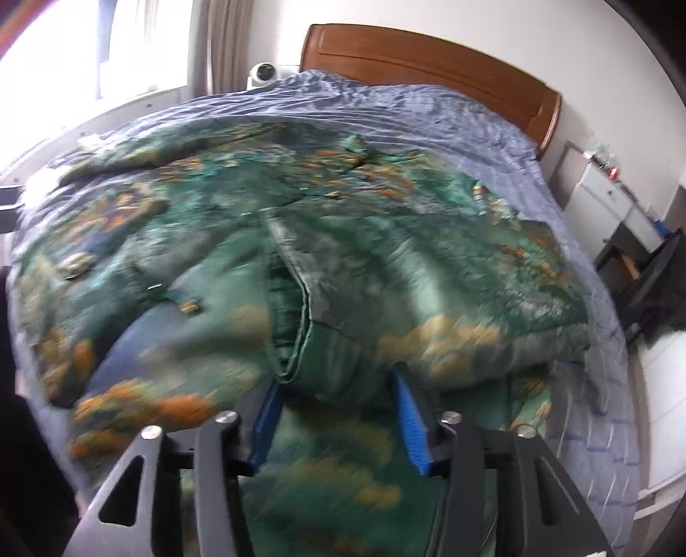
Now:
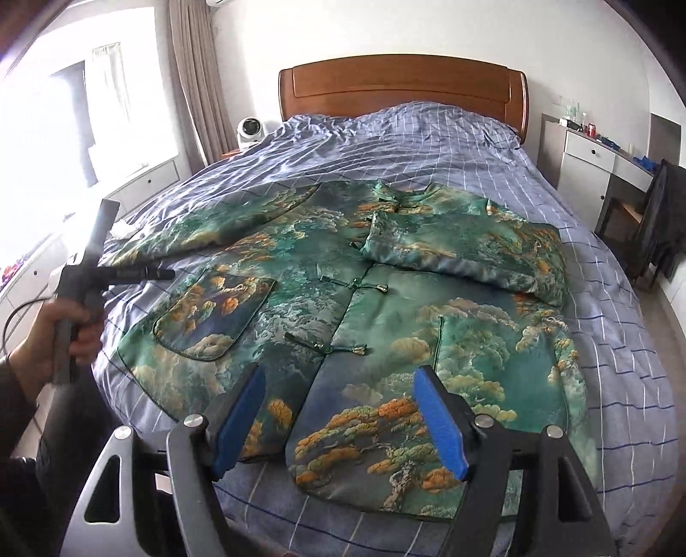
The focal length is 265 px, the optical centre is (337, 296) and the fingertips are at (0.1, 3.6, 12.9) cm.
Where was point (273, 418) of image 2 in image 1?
[73, 361]
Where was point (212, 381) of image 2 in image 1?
[58, 305]
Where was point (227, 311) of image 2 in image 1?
[107, 229]
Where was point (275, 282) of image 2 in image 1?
[166, 204]
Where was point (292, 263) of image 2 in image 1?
[197, 187]
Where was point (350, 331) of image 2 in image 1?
[195, 276]
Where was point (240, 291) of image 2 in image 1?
[132, 210]
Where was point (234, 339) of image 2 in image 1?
[95, 261]
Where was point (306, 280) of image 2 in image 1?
[196, 205]
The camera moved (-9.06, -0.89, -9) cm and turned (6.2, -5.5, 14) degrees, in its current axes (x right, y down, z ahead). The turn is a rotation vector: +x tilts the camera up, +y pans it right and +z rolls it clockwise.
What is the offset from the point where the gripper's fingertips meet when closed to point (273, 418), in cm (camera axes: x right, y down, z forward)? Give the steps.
In image 1: (73, 361)
Lens distortion: too large to triangulate
Estimated depth ≈ 20.0 cm
Right of the camera ≈ -5.4 cm
Down from the camera ≈ 10.3 cm
Offset = (right, down, depth) - fingertips = (-5.4, 10.3, 20.0) - (0.1, 3.6, 12.9) = (-5.5, 6.7, 7.1) cm
Between the fingers? no
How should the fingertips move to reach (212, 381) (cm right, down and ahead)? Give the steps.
In image 1: (58, 305)
Lens distortion: too large to triangulate
Estimated depth ≈ 23.7 cm
Right of the camera ≈ -12.7 cm
Down from the camera ≈ 8.7 cm
Offset = (right, down, depth) - fingertips = (-12.7, 8.7, 23.7) - (0.1, 3.6, 12.9) = (-12.8, 5.1, 10.8) cm
Between the fingers? no
